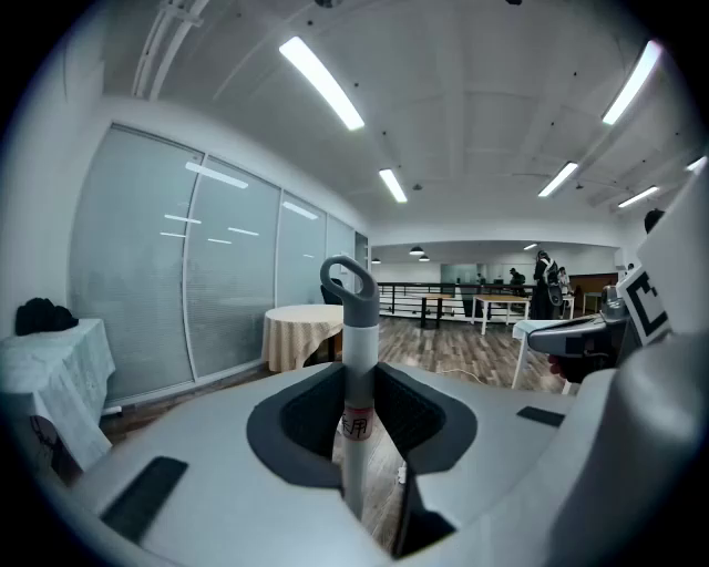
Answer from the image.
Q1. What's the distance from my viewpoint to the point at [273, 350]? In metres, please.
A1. Roughly 1.31m

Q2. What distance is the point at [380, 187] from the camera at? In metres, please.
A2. Roughly 3.46m

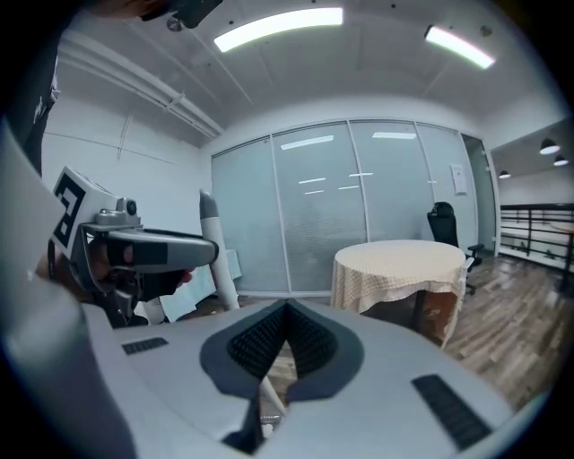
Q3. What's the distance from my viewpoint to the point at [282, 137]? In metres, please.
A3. Roughly 1.67m

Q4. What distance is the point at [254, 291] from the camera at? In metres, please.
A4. Roughly 1.98m

